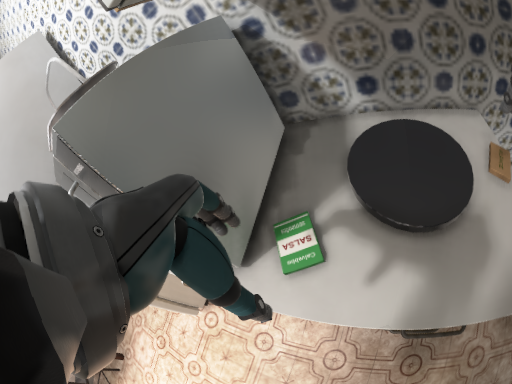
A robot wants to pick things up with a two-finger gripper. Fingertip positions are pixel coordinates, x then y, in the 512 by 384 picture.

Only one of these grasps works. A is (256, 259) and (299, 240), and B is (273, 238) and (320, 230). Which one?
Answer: B

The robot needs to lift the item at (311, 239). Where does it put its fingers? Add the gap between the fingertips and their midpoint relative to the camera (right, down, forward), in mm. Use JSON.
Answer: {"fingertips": [[274, 251], [322, 233]], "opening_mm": 90, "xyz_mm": [73, 89, 328]}

